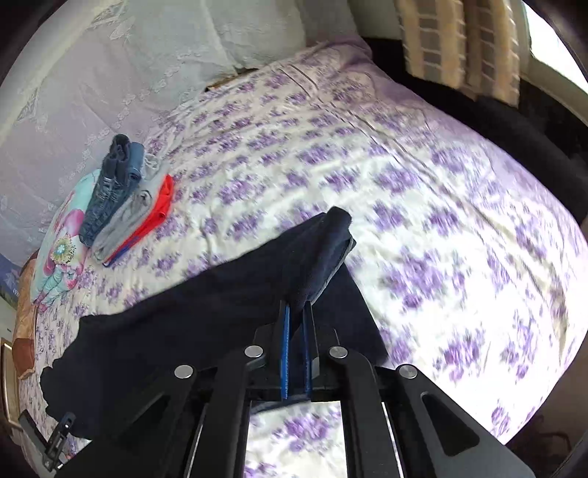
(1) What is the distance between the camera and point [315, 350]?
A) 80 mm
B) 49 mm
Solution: A
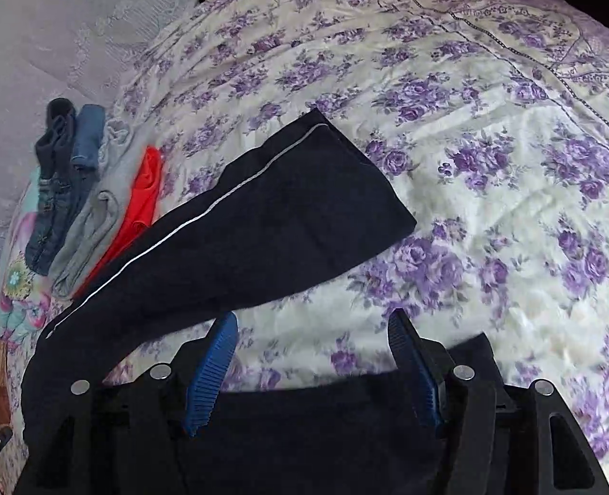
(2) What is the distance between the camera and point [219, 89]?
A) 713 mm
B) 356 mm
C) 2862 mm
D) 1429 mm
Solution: B
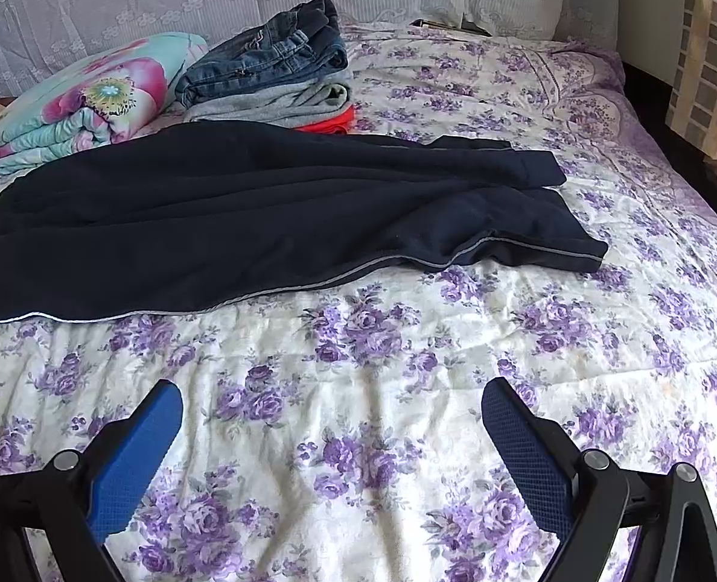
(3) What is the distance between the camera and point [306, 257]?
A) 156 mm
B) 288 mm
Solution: B
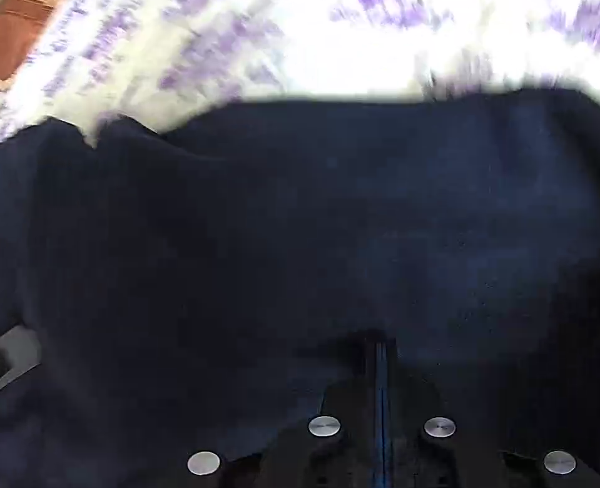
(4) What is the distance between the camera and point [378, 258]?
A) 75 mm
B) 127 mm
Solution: B
